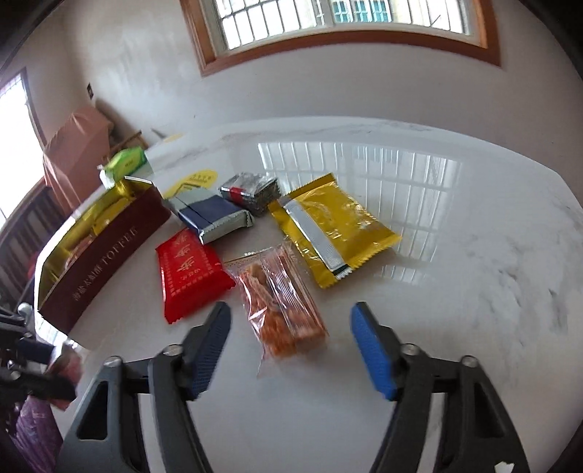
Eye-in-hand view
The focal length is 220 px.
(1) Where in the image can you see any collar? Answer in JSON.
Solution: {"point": null}
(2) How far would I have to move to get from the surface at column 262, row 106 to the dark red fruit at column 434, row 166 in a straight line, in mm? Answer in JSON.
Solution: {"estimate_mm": null}
(3) Point to an orange snack pack, then give the depth in mm. Answer in JSON.
Solution: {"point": [284, 309], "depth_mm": 124}
